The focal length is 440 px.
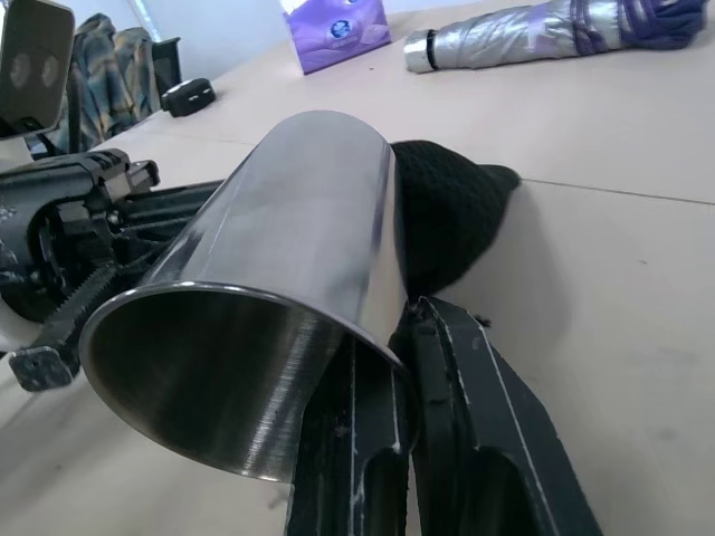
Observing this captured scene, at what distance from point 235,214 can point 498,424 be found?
56 millimetres

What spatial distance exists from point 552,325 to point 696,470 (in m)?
0.06

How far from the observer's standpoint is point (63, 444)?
196mm

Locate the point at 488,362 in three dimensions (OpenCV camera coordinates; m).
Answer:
(0.021, 0.015, 0.068)

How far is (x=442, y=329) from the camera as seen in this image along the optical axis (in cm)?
7.6

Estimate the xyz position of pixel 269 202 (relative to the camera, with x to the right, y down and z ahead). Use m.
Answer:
(-0.016, -0.012, 0.084)

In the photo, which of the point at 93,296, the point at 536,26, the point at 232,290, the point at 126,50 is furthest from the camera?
the point at 126,50

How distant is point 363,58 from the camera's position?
1.712 feet

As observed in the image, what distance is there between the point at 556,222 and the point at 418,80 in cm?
24.9

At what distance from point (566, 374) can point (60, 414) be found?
0.23 meters

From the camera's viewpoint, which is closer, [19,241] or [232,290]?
[232,290]

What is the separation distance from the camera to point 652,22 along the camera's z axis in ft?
0.97

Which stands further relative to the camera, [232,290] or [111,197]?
[111,197]

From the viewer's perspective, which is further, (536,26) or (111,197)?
(536,26)

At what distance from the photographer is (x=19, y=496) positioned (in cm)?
18.2

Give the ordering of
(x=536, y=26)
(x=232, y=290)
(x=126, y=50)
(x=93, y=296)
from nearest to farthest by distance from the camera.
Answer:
(x=232, y=290) → (x=93, y=296) → (x=536, y=26) → (x=126, y=50)

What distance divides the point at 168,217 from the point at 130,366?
2.90 inches

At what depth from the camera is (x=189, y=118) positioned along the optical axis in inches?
22.92

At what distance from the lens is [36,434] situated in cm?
20.8

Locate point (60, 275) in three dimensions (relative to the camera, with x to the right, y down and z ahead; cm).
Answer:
(-9.4, 0.3, 14.1)

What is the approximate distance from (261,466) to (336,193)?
6.6 cm

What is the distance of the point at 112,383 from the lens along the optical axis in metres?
0.08

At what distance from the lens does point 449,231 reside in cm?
17.5
